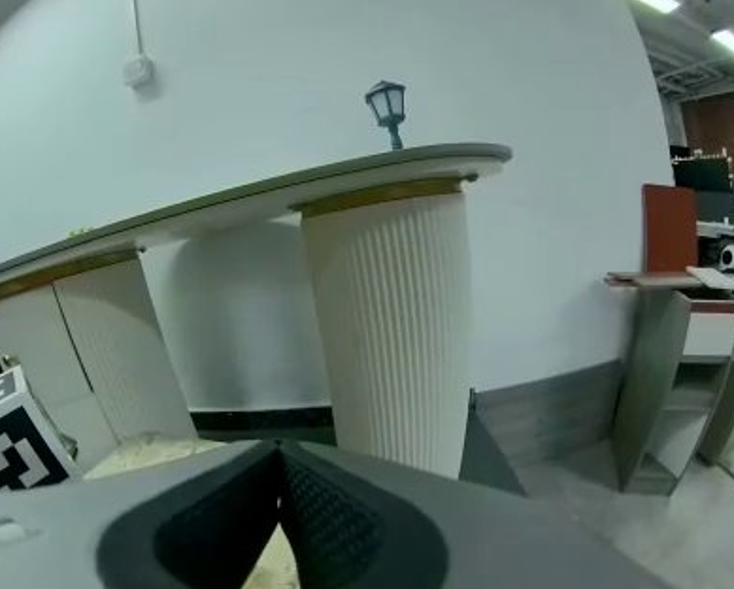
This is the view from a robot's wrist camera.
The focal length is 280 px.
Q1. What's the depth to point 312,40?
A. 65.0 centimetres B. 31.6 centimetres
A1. A

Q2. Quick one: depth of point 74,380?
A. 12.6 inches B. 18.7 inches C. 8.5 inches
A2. A

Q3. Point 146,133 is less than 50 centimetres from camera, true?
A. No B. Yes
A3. A

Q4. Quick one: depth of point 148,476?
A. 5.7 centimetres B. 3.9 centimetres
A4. A

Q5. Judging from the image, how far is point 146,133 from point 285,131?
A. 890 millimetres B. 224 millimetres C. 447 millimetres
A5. C

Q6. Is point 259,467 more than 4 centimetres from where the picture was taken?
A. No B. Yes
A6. B

